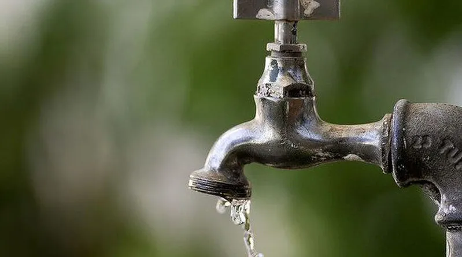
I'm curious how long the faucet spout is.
about 87mm

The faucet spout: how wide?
about 31mm

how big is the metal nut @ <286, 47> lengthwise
about 17mm

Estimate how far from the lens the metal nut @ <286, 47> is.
about 410mm

